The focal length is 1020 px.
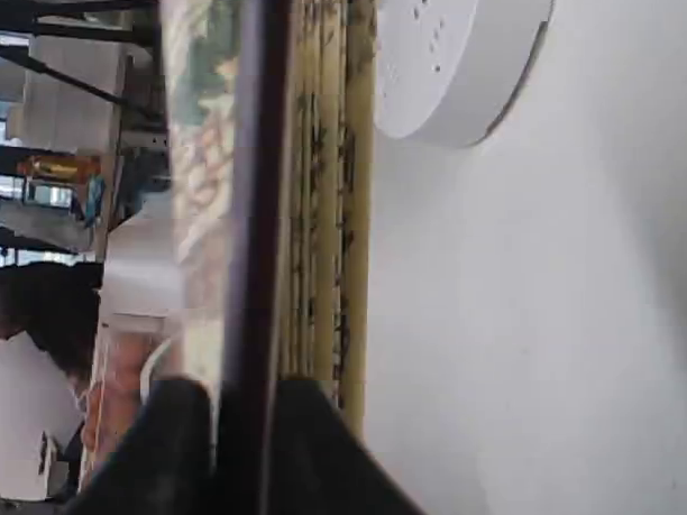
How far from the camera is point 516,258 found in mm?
426

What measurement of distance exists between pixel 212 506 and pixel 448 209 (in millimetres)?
419

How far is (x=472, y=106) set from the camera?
1.442 ft

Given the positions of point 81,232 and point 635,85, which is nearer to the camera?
point 635,85

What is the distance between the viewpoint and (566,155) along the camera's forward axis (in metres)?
0.395

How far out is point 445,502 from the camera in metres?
0.474

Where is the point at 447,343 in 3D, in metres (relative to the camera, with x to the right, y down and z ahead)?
(0.048, 0.040, 0.485)

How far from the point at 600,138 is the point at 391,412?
0.730ft

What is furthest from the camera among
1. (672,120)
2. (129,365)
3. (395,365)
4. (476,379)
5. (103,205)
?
(103,205)

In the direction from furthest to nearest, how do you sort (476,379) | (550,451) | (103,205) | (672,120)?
(103,205) > (476,379) > (550,451) > (672,120)

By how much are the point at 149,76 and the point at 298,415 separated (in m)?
2.711

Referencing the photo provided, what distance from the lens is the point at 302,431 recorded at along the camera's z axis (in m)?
0.100

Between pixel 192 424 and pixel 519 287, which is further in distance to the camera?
pixel 519 287

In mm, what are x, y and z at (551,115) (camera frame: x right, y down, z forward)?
(81, -56, 409)

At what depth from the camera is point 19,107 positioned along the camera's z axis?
279.8 cm

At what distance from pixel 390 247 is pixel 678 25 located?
25.5 centimetres

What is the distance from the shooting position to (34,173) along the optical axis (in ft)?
9.791

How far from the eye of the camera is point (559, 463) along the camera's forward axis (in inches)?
15.14

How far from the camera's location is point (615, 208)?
14.24 inches

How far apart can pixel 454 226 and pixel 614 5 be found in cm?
14.5

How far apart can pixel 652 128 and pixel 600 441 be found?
0.107 meters

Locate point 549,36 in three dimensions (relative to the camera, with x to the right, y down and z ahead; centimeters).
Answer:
(8.2, -8.9, 41.5)

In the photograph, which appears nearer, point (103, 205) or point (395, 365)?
point (395, 365)
